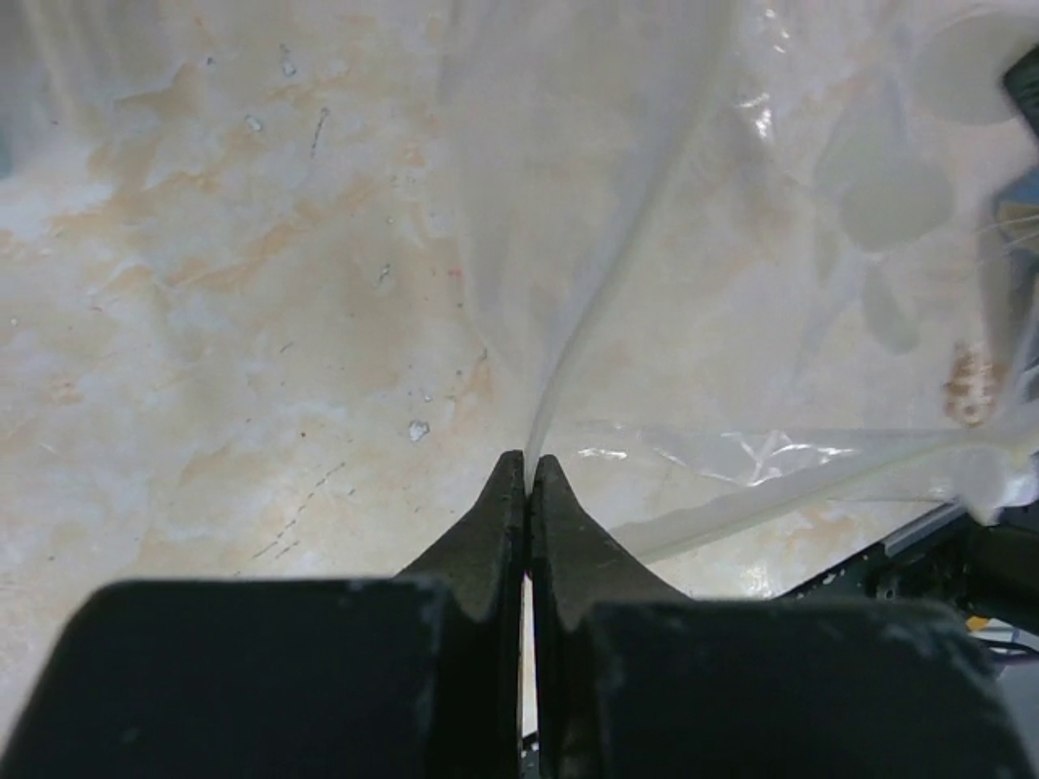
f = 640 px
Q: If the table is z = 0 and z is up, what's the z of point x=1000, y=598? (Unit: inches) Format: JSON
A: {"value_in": 1.5}
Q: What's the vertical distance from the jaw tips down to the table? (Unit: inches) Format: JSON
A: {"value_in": 4.8}
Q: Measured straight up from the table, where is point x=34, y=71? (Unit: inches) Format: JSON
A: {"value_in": 0.0}
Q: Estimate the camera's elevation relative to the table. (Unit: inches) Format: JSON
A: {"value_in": 10.0}
